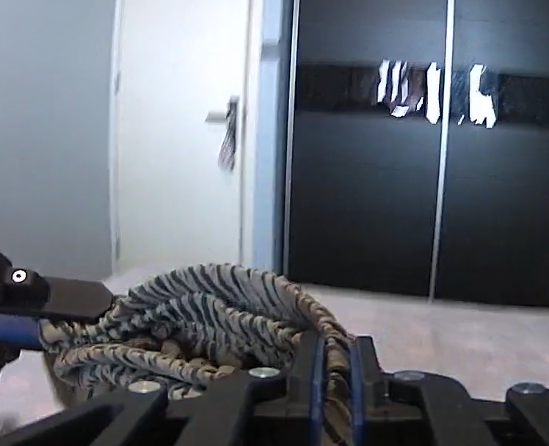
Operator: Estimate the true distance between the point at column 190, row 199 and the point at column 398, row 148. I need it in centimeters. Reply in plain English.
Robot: Measured in 3D, the distance from the point at column 190, row 199 to the point at column 398, row 148 is 106.5 centimeters.
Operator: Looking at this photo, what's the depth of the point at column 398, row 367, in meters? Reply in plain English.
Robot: The point at column 398, row 367 sits 1.202 meters from the camera.
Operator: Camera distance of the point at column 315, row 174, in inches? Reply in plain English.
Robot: The z-distance from the camera to the point at column 315, row 174 is 102.2 inches.
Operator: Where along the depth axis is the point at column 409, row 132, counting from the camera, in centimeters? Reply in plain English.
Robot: The depth of the point at column 409, row 132 is 241.4 centimeters.
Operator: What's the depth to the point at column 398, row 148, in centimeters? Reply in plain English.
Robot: The point at column 398, row 148 has a depth from the camera of 244.0 centimeters.
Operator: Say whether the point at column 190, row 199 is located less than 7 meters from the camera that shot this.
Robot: yes
